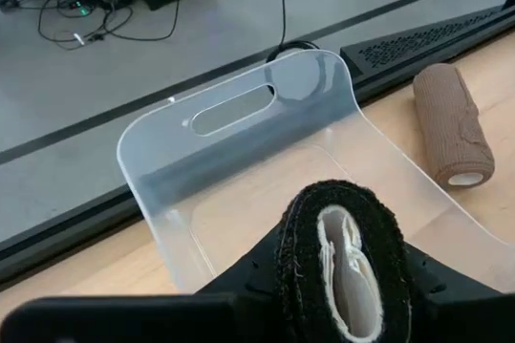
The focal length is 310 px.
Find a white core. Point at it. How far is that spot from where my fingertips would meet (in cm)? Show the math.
Where the fingertips would meet: pixel (325, 228), depth: about 11.0 cm
White core: pixel (350, 281), depth: about 6.5 cm
Forward = object depth - fingertip depth = 6.5 - 11.0 = -4.5 cm
Right of the fingertips: about 0.1 cm
Down from the fingertips: about 0.3 cm
Straight-line distance = sqrt(forward^2 + right^2 + down^2) = sqrt((-4.5)^2 + 0.1^2 + 0.3^2) = 4.5 cm
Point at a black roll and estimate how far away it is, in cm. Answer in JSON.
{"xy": [311, 325], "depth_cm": 5.9}
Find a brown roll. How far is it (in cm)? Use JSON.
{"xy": [459, 152], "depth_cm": 20.9}
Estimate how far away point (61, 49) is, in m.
1.771
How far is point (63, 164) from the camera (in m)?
1.338
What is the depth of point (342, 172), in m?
0.237
